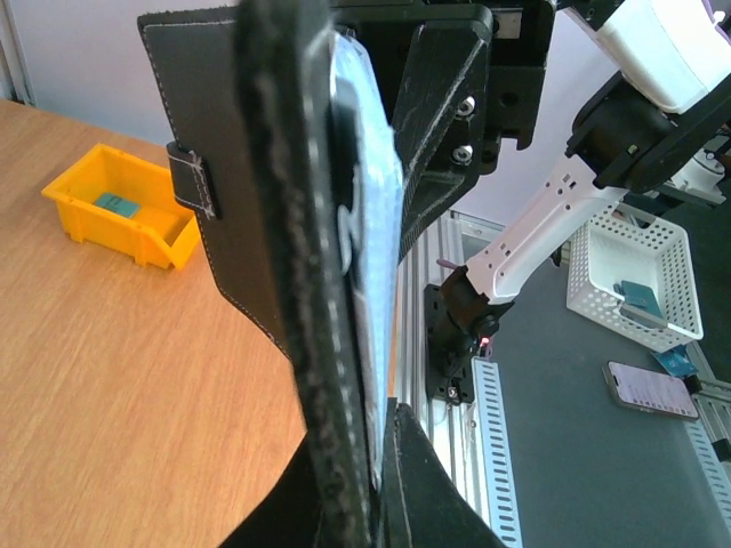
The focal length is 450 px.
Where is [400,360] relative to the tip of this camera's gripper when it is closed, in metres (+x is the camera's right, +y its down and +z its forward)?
(0.054, 0.094, 0.546)

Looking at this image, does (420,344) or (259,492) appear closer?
(259,492)

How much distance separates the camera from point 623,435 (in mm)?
673

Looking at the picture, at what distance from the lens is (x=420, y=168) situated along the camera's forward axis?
13.5 cm

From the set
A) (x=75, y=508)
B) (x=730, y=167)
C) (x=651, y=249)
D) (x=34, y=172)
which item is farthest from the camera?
(x=730, y=167)

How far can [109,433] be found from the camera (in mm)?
470

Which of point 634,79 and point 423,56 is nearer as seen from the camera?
point 423,56

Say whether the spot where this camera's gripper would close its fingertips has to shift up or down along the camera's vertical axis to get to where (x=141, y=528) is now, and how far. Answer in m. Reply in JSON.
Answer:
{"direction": "down", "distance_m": 0.215}

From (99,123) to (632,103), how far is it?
2.689 feet

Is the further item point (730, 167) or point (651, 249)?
point (730, 167)

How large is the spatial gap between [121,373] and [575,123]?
0.561 m

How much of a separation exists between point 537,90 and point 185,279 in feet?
1.815

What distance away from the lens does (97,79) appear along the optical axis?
730mm

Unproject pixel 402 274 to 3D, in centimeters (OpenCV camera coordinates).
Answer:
(6.8, 0.7, 75.2)

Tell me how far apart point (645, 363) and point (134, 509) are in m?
0.810

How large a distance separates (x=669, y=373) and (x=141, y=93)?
1.030 m

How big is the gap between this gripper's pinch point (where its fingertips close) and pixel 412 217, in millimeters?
78

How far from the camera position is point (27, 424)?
0.453m

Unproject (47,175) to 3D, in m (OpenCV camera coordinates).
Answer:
(-0.465, -0.141, 0.654)

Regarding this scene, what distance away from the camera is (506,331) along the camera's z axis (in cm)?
73.6

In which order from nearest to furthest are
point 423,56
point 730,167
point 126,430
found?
point 423,56
point 126,430
point 730,167

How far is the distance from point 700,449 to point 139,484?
807 mm

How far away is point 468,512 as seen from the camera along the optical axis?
0.055 meters

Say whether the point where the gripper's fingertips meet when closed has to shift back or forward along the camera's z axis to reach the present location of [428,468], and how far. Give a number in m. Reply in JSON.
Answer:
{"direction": "back", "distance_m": 0.031}

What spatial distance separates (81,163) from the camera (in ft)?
1.948

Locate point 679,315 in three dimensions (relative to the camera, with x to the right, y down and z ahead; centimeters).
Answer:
(57.9, 8.2, 80.9)

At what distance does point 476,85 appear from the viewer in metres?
0.138
